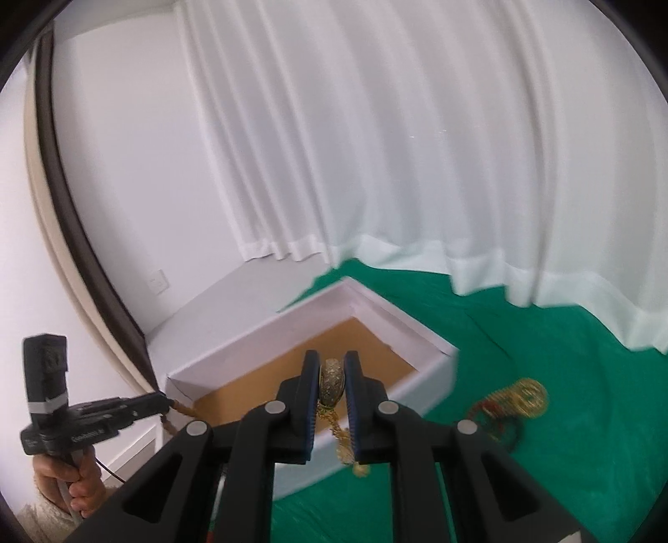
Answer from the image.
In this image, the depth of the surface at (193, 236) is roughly 97.8 centimeters.
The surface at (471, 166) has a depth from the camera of 39.6 centimeters.
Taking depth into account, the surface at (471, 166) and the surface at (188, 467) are 54.0 centimeters apart.
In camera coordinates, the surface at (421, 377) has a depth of 29.0 centimeters.
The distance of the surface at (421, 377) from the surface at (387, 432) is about 24.8 centimeters.
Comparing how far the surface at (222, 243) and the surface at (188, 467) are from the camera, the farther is the surface at (222, 243).
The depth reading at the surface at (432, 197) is 50.8 centimeters.
